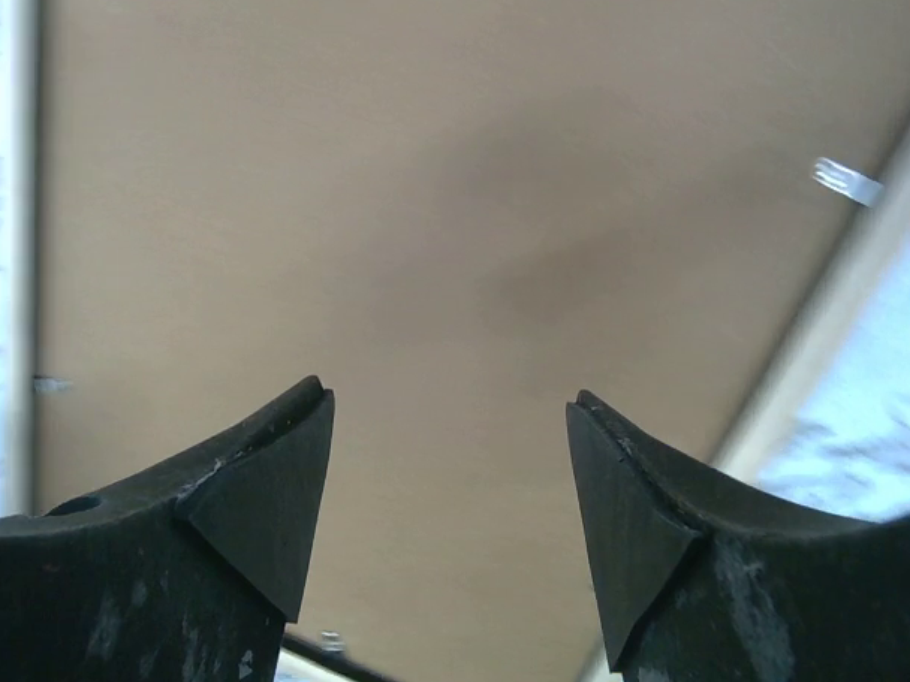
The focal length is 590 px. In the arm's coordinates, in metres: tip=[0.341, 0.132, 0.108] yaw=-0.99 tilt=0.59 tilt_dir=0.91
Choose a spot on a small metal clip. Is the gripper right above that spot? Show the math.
Small metal clip: at (829, 174)
Going straight down, the gripper lands at: (508, 304)
Gap right in the picture ≈ 0.112 m
Gap up in the picture ≈ 0.051 m
Picture right, in the arm's axes = (cos(yaw), sin(yaw)) = (cos(-0.99), sin(-0.99)) = (0.549, -0.836)
Picture up, in the arm's axes = (-sin(yaw), cos(yaw)) = (0.836, 0.549)
Move = gap right × picture right + gap up × picture up = 0.112 × (0.549, -0.836) + 0.051 × (0.836, 0.549) = (0.104, -0.066) m
Goal = tip + move = (0.341, 0.132) + (0.104, -0.066) = (0.445, 0.066) m
Distance to move = √(0.104² + (-0.066)²) = 0.123 m
Lined up (within 0.02 m)? 0.123 ≥ 0.02, so no
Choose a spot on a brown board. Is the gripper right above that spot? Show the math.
Brown board: at (470, 193)
Going straight down, the gripper lands at: (508, 304)
Gap right in the picture ≈ -0.014 m
Gap up in the picture ≈ 0.044 m
Picture right, in the arm's axes = (cos(yaw), sin(yaw)) = (cos(-0.99), sin(-0.99)) = (0.549, -0.836)
Picture up, in the arm's axes = (-sin(yaw), cos(yaw)) = (0.836, 0.549)
Move = gap right × picture right + gap up × picture up = -0.014 × (0.549, -0.836) + 0.044 × (0.836, 0.549) = (0.029, 0.036) m
Goal = tip + move = (0.341, 0.132) + (0.029, 0.036) = (0.370, 0.168) m
Distance to move = √(0.029² + 0.036²) = 0.046 m
Lined up (within 0.02 m)? 0.046 ≥ 0.02, so no
